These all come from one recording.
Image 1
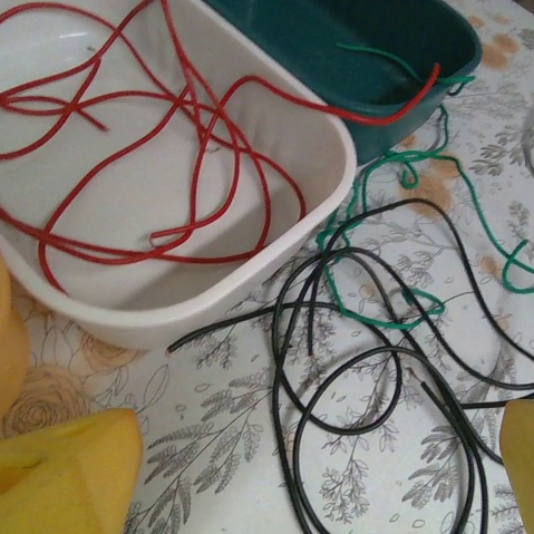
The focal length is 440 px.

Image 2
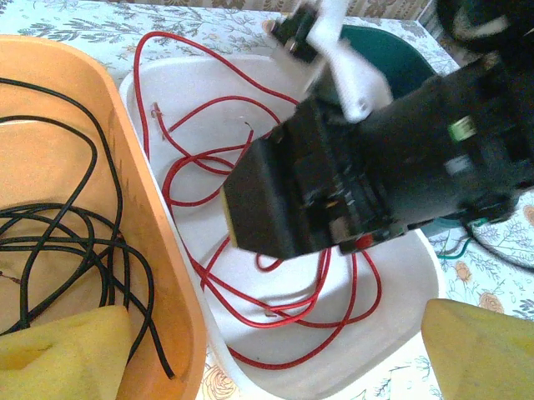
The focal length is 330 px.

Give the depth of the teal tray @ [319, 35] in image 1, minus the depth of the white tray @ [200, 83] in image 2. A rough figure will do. 4 in
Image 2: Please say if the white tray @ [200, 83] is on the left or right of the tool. Left
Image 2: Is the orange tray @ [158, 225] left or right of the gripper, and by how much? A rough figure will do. 2 in left
